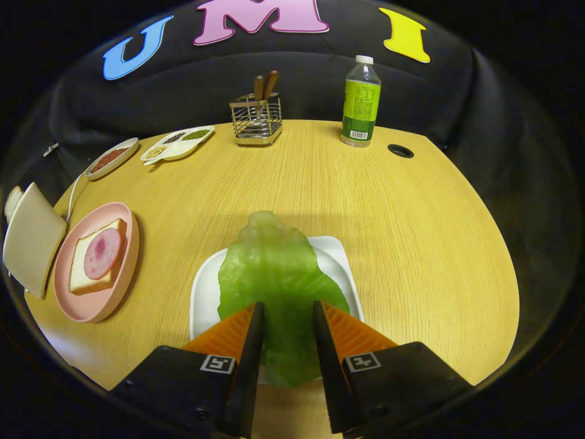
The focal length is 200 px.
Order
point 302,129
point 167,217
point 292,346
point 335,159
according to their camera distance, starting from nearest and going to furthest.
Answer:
point 292,346 → point 167,217 → point 335,159 → point 302,129

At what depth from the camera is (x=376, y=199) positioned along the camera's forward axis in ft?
0.801

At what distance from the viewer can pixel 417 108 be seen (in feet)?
1.563

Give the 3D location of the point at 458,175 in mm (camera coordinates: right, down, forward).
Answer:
(341, -109, 296)

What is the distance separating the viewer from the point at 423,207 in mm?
232

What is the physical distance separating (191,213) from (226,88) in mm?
477

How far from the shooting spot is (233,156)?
343mm

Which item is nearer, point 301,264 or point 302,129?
point 301,264

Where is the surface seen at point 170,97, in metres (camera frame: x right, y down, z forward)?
(-0.388, -0.455, 0.430)

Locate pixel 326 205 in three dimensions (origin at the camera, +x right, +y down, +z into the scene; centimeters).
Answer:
(4.1, -1.9, 23.9)

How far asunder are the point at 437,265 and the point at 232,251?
21.4 centimetres

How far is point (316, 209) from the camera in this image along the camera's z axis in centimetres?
23.5

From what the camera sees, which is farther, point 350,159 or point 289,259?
point 350,159

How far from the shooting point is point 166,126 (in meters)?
0.523

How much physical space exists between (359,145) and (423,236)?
0.235m

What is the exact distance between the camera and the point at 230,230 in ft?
0.722

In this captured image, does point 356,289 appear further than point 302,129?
No

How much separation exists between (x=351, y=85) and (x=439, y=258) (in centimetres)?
32.2

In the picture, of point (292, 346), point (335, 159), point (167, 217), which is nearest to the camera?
point (292, 346)

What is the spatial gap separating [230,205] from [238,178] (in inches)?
2.54

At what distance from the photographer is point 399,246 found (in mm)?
191

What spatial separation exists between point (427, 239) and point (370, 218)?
0.254ft

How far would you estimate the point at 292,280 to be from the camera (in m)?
0.154
